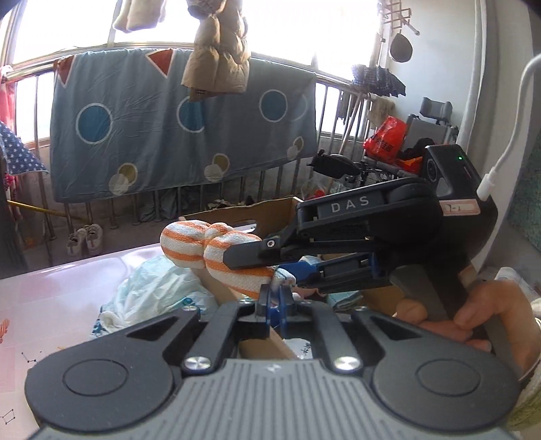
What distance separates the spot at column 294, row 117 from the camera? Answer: The spot at column 294, row 117 sits about 157.7 cm away.
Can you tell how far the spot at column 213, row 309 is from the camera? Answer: Close to 32.2 cm.
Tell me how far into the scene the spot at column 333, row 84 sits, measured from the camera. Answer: Around 162.1 cm.
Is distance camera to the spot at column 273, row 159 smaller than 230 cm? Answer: Yes
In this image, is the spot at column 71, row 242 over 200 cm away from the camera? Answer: No
